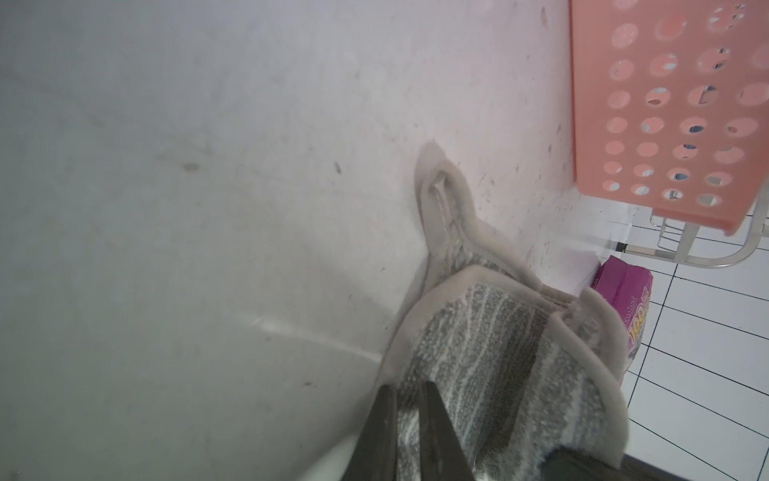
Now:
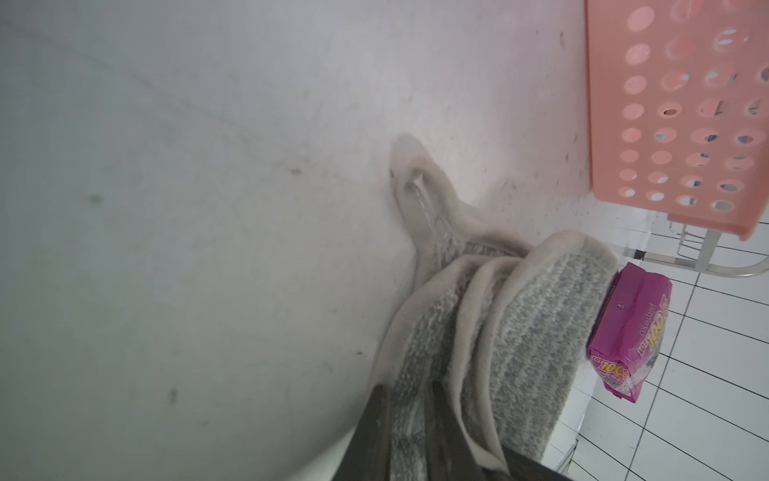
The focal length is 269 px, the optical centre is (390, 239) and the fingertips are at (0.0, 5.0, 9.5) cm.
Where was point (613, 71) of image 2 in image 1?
[597, 56]
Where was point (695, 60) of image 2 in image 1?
[685, 42]
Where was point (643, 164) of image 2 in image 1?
[629, 156]
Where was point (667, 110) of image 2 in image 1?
[652, 100]
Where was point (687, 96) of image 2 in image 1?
[674, 84]
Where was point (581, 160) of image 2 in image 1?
[564, 152]
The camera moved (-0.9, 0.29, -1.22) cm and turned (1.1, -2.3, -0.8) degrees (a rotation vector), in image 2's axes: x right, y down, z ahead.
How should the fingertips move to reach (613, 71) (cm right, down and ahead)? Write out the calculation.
Match in image 1: (597, 56)
Lens distortion: small
Without the rotation = (597, 56) rotated by (-1.1, 2.3, 0.8) degrees = (614, 61)
Parallax in y = 61 - 71 = -10 px
Pixels from centre = 61 - 239 = -178 px
Depth = (focal length * move down - pixels from centre * move ahead) / parallax = (269 * 0.29 - (-178) * (-1.22)) / (-10) = (78.01 - 217.16) / (-10) = -139.15 / (-10) = 13.9 cm
Right of the camera: about 11.5 cm
Down from the camera: about -8.2 cm
From the fingertips = (right, down, depth) - fingertips = (11.5, -8.2, 13.9) - (0.0, 5.0, 9.5) = (11.5, -13.2, 4.4) cm
Is that point where the fingertips would close? no
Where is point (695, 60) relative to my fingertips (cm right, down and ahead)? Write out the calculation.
Match in image 1: (685, 42)
Lens distortion: small
Without the rotation = (685, 42) rotated by (-1.1, 2.3, 0.8) degrees = (708, 45)
Parallax in y = 45 - 60 = -15 px
Pixels from centre = 45 - 239 = -194 px
Depth = (focal length * move down - pixels from centre * move ahead) / parallax = (269 * 0.29 - (-194) * (-1.22)) / (-15) = (78.01 - 236.68) / (-15) = -158.67 / (-15) = 10.6 cm
Right of the camera: about 12.1 cm
Down from the camera: about -6.7 cm
From the fingertips = (right, down, depth) - fingertips = (12.1, -6.7, 10.6) - (0.0, 5.0, 9.5) = (12.1, -11.7, 1.1) cm
Is that point where the fingertips would close? no
